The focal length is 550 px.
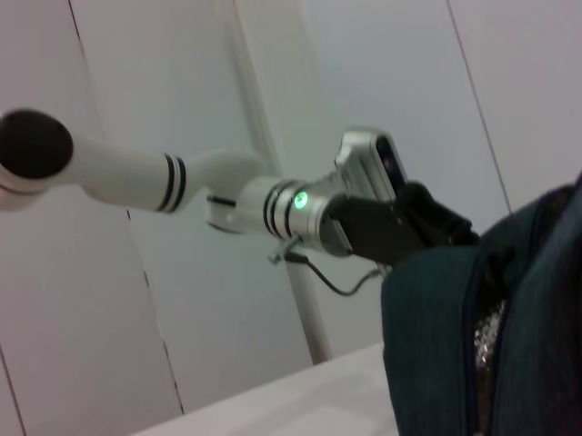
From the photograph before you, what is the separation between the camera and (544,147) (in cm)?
67.5

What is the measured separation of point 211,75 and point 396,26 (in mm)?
759

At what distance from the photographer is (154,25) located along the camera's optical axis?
149.2 centimetres

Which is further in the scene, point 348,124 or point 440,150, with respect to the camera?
point 348,124

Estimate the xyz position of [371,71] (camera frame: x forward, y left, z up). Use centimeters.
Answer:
(93.0, -12.5, 25.1)

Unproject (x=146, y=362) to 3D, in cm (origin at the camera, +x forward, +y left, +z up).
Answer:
(147.0, 39.9, -38.0)

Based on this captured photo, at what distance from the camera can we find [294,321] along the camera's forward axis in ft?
5.110

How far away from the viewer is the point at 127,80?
4.837 feet

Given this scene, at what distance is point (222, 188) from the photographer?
56.9cm

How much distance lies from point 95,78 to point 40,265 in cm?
50.9

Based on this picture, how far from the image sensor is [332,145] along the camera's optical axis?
110.5 cm

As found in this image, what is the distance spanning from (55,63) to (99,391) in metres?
0.863

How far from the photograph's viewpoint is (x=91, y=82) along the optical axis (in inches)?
57.90

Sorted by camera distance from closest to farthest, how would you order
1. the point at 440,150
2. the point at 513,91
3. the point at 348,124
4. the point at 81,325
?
1. the point at 513,91
2. the point at 440,150
3. the point at 348,124
4. the point at 81,325

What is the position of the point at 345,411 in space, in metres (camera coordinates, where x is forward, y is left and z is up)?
(0.658, -0.057, -0.227)

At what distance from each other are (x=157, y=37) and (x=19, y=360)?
0.905 m

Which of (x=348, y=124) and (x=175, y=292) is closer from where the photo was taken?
(x=348, y=124)

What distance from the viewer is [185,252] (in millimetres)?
1506

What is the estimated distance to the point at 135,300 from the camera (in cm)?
147.5

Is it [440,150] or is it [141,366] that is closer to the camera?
[440,150]

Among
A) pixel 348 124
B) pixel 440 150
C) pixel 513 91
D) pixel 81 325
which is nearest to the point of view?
pixel 513 91

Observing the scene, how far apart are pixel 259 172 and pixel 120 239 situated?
100.0 cm

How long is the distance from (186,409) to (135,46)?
0.978 metres
